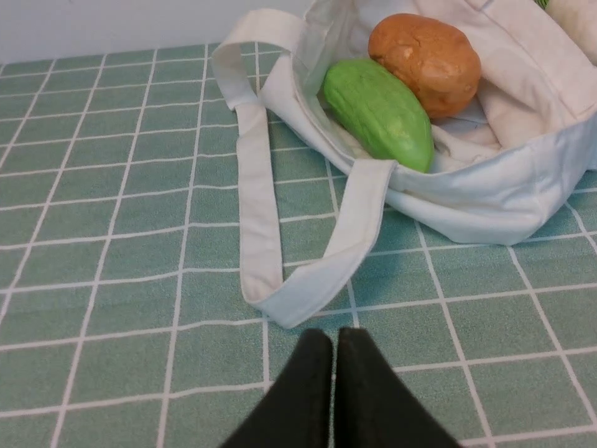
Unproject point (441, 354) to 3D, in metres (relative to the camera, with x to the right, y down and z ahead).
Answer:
(0.069, 0.063, 0.268)

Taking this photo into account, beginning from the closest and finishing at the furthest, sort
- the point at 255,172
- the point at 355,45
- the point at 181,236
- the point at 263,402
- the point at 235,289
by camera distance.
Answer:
the point at 263,402, the point at 235,289, the point at 181,236, the point at 255,172, the point at 355,45

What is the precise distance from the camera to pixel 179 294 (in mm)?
307

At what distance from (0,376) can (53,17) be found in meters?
0.348

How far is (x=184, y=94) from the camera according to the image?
0.467 meters

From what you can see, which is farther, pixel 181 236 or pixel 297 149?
pixel 297 149

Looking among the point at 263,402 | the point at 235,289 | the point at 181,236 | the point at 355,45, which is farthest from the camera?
the point at 355,45

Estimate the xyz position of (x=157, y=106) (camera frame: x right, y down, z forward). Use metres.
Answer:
(-0.112, -0.094, 0.456)

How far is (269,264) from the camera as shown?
12.43 inches

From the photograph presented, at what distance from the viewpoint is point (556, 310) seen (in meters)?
0.283

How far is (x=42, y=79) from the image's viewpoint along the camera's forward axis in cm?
49.8

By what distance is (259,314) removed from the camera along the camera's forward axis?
293 millimetres

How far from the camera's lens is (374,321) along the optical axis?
0.285 m

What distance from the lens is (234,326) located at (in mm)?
289

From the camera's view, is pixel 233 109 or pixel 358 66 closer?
pixel 358 66

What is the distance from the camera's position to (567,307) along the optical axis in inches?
11.16

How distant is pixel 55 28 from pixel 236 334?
1.210 feet

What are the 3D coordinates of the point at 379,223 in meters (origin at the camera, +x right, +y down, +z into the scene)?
(0.040, 0.000, 0.279)

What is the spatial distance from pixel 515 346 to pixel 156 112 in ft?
1.045

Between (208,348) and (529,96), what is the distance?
25.2 centimetres

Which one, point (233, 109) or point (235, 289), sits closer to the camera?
point (235, 289)

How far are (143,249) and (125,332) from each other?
2.33 inches

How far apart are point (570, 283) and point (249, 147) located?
0.732 feet
